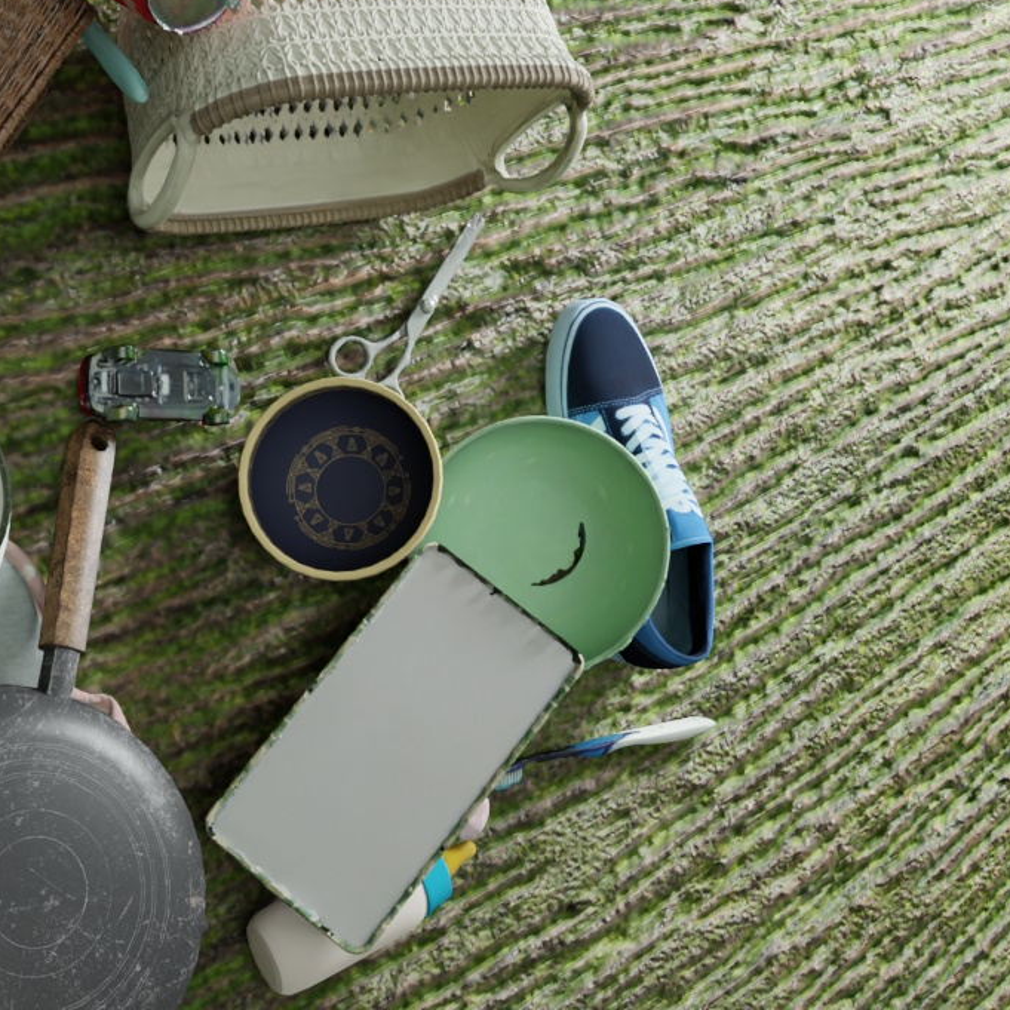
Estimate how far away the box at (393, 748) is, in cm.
74.3
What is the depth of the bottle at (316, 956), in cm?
78.4
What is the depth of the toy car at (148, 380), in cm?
74.5
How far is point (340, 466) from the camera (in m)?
0.744
